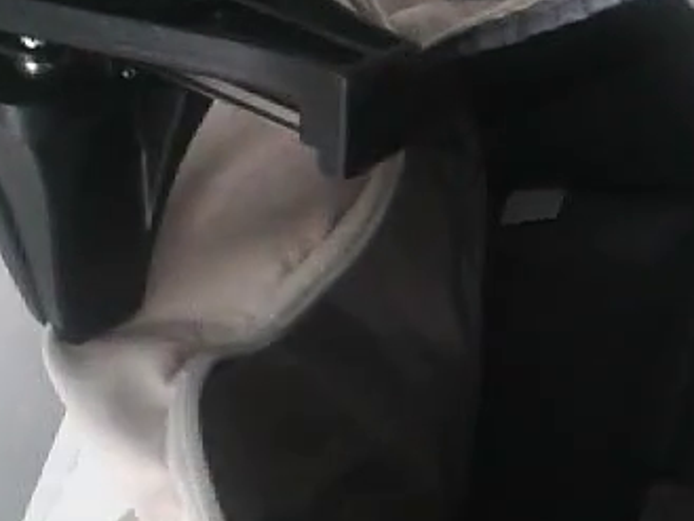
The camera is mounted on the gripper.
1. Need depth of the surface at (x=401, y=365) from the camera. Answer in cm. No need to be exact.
32 cm
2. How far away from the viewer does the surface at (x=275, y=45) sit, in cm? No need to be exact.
18 cm
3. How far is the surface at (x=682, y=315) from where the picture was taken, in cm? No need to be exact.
41 cm
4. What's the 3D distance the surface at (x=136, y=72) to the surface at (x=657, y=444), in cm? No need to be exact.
25 cm
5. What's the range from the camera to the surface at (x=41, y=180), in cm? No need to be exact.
22 cm
